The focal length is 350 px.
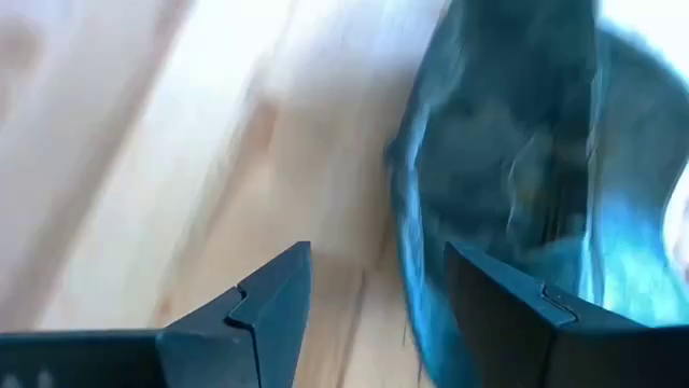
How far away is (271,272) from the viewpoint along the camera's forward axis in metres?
0.081

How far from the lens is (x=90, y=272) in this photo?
139 mm

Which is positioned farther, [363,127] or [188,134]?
[363,127]

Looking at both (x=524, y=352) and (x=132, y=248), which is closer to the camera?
(x=524, y=352)

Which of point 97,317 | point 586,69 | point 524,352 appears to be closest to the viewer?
point 524,352

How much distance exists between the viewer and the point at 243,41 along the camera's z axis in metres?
0.166

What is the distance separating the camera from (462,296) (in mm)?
93

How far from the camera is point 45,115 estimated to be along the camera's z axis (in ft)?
0.459

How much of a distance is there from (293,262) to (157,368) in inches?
2.03

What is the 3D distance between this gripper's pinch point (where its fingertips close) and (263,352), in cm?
5.5

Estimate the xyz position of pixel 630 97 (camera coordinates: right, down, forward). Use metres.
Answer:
(0.151, -0.053, 0.187)

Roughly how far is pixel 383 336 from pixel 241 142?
116mm

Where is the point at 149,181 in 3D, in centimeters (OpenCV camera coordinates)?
(-8.6, -0.6, 14.8)

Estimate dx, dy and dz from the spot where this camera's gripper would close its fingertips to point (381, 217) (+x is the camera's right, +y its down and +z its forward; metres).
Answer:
(0.005, -0.008, 0.069)

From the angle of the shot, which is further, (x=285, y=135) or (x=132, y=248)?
(x=285, y=135)

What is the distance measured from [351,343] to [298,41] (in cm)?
15.1

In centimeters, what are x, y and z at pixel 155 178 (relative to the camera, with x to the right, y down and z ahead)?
(-8.4, -0.8, 14.9)

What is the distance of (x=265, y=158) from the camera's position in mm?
164

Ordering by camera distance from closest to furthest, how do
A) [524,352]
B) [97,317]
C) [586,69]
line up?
[524,352] < [97,317] < [586,69]

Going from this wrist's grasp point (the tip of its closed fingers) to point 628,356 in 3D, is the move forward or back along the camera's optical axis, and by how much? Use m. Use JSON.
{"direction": "back", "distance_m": 0.063}

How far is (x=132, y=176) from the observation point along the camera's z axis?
147 millimetres

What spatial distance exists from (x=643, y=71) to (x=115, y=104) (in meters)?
0.262

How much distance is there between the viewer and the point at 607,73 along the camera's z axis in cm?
18.1

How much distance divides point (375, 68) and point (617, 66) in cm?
12.9

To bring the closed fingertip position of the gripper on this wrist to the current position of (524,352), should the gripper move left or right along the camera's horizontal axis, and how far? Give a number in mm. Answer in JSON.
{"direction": "right", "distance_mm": 23}

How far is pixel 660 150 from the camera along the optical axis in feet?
0.635

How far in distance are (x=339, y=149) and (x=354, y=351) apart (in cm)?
9.9
